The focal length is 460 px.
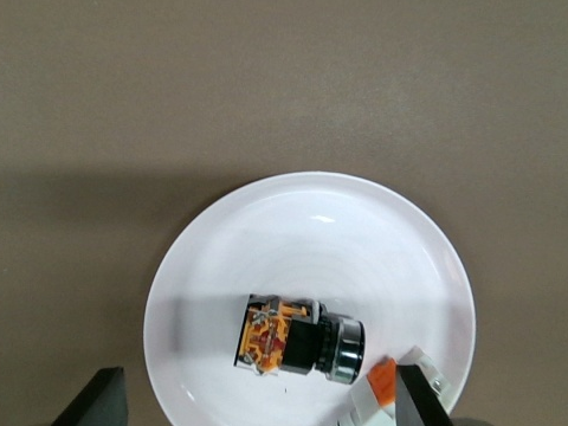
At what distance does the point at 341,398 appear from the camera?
27.7cm

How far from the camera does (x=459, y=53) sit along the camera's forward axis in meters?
0.256

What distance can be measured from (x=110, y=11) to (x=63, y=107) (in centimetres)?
5.8

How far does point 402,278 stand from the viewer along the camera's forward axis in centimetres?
26.6

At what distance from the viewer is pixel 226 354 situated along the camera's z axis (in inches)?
10.62

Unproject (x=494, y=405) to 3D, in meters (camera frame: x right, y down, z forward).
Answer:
(0.132, 0.121, 0.285)

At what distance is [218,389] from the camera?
0.891 ft

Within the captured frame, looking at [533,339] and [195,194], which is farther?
[533,339]

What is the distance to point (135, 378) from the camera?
0.273 meters

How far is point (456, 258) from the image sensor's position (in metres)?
0.254

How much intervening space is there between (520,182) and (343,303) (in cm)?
12.6

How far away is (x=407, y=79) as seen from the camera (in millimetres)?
256

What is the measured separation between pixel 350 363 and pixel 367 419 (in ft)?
0.108

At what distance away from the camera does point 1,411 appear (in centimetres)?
27.2

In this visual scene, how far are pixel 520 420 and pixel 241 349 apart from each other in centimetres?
18.7

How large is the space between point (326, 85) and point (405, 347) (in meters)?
0.161

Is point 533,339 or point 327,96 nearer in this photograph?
point 327,96

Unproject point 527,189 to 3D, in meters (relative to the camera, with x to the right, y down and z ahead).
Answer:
(0.144, -0.014, 0.268)

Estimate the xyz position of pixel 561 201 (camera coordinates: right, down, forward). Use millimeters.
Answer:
(166, -7, 270)

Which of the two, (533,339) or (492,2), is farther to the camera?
(533,339)

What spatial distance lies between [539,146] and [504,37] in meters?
0.066
